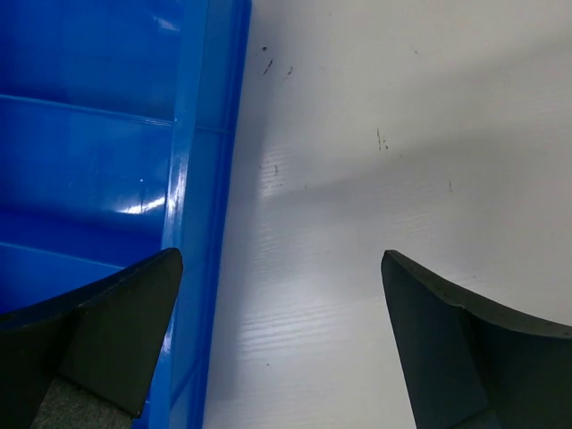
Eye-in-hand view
The camera sees the point at 164,107 at a depth of 9.1 inches.
The camera sees the point at 319,116 at a depth of 8.9 inches.
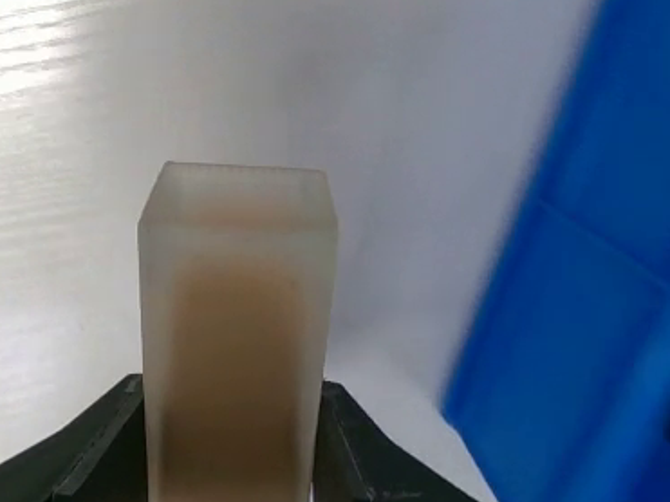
The camera sees the point at 316,278 at a depth of 4.5 inches.
The camera sees the point at 248,98 at a depth of 8.1 inches.
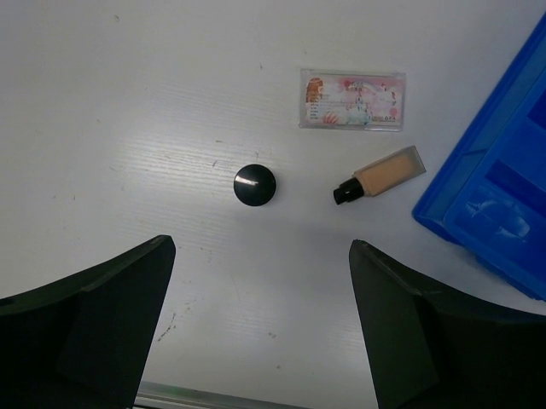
The camera sees the point at 349,239 at a depth of 15.3 inches.
The camera sees the point at 423,95 at a depth of 14.9 inches.
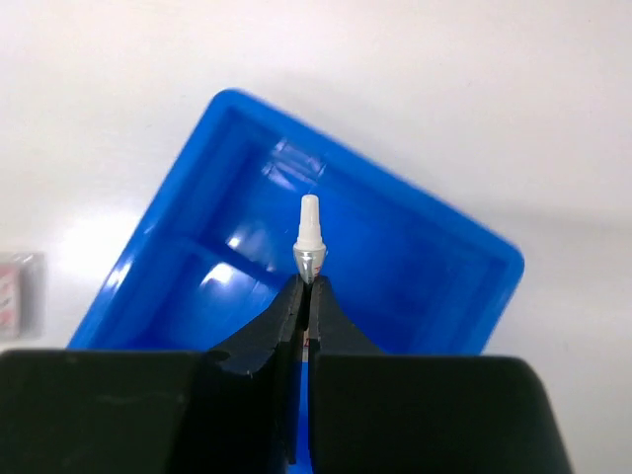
The camera sees the point at 460,379 at a depth of 1.3 inches.
The camera sees the point at 399,25 at a depth of 11.8 inches.
